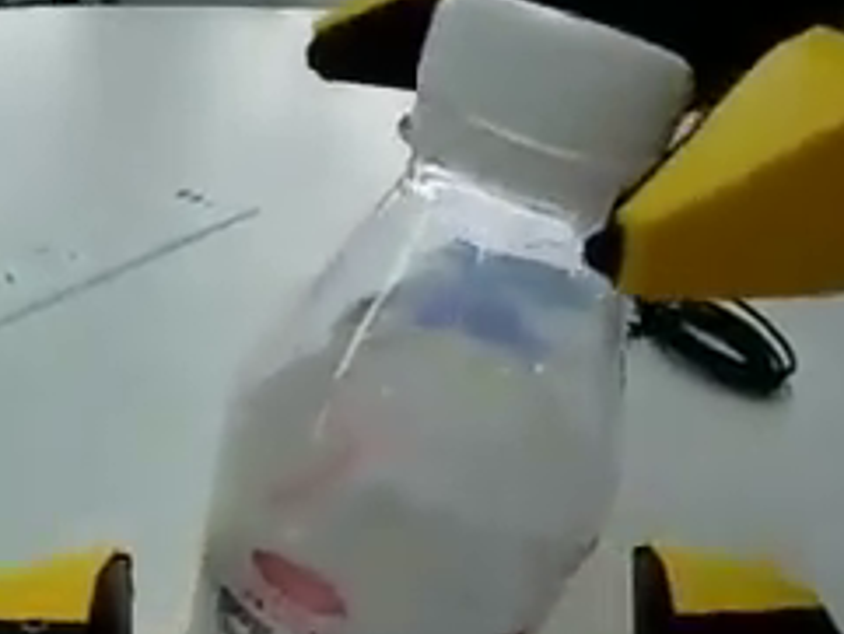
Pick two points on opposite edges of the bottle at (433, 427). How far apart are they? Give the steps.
Physical size ≈ 4.9 cm
Endpoints: (248, 365), (613, 487)
Apparent size = sqrt((613 - 248)^2 + (487 - 365)^2) = 385 px
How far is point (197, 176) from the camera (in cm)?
50.0
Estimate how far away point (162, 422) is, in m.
0.26
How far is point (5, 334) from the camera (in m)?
0.27
